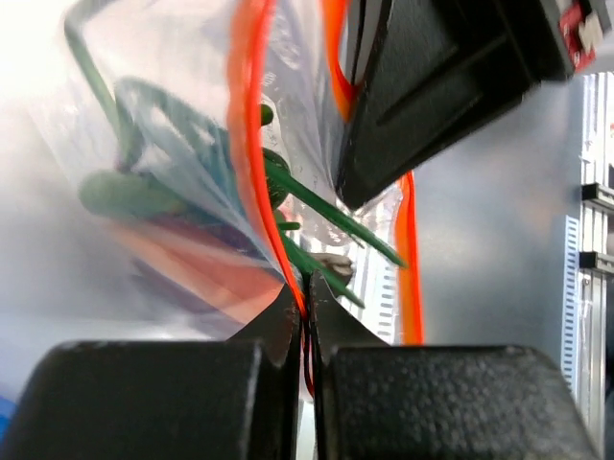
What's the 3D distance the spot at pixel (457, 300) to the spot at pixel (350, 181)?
43.0 cm
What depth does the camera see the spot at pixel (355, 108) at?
12.8 cm
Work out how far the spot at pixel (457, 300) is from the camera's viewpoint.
50.3 cm
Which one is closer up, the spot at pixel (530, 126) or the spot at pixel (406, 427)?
The spot at pixel (406, 427)
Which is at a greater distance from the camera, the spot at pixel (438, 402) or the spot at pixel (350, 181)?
The spot at pixel (350, 181)
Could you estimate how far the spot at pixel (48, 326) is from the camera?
30.6 cm
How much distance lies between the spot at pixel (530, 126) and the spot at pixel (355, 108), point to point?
61.1 cm
